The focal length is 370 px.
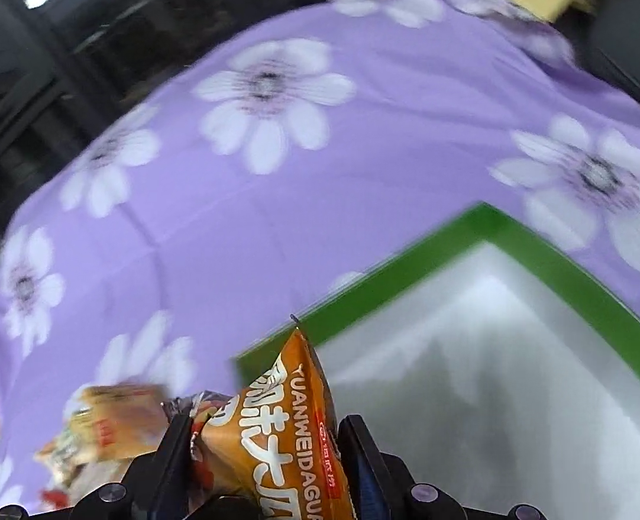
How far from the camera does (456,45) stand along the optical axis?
462mm

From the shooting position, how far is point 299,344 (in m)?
0.109

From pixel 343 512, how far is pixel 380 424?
149mm

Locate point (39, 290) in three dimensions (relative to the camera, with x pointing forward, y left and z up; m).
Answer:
(0.545, 0.529, -0.034)

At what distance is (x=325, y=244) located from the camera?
380 millimetres

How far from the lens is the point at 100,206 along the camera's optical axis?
0.530m

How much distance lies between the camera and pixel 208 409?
0.108 metres

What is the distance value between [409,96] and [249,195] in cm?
27.3

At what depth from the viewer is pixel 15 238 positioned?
1.815 ft

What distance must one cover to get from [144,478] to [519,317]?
248 mm

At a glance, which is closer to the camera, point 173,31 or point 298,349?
point 298,349

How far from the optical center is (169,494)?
70 millimetres

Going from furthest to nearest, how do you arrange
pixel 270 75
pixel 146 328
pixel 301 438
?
pixel 270 75 → pixel 146 328 → pixel 301 438

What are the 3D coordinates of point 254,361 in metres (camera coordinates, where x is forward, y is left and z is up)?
(0.227, 0.042, -0.065)

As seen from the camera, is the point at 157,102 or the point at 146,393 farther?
the point at 157,102

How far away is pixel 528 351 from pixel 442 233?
0.098 metres

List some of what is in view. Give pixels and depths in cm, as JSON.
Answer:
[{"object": "orange YUANWEIDAGUAZI melon-seed packet", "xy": [300, 458], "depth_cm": 8.5}]

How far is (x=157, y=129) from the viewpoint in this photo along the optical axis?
524mm
